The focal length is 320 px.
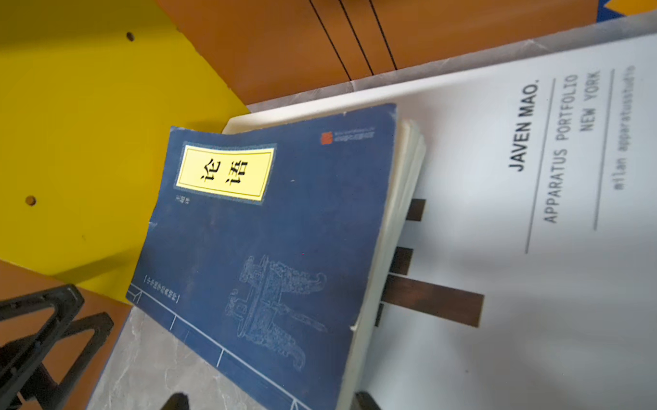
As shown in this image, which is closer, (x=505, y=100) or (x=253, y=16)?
(x=505, y=100)

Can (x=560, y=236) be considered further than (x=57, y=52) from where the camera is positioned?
No

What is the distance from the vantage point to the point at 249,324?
0.512 ft

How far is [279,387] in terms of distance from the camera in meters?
0.14

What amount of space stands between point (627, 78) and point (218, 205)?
195 mm

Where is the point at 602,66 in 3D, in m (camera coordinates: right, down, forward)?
(0.108, -0.052, 0.159)

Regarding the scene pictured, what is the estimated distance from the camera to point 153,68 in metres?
0.23

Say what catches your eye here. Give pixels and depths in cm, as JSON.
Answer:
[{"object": "navy book", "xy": [267, 264], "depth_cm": 16.3}, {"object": "white book", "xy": [542, 318], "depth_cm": 12.8}]

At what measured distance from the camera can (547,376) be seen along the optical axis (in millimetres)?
119

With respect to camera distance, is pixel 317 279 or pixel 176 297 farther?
pixel 176 297

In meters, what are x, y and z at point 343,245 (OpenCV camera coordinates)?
(0.005, 0.017, 0.143)

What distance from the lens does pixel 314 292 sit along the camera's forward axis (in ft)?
0.47

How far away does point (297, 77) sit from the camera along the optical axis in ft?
1.84

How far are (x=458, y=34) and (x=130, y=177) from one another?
0.40 metres

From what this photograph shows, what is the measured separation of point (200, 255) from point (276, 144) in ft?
0.26

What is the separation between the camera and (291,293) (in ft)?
0.49

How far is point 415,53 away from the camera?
0.47m

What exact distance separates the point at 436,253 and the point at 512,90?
8.1 centimetres
